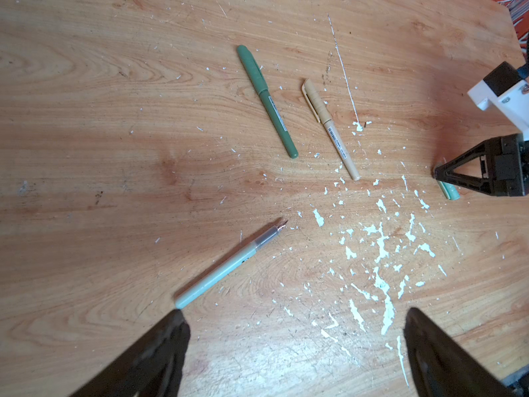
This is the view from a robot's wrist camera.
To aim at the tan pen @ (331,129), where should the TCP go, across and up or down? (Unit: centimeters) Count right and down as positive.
5.3, -2.5
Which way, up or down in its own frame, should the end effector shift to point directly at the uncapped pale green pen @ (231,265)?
down
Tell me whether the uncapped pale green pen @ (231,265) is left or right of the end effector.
left
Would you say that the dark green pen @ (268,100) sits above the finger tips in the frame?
yes
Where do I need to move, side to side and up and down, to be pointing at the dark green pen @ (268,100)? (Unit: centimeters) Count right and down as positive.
-2.6, -5.9
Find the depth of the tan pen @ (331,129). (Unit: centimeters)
28.9
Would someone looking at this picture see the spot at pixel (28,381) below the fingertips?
yes
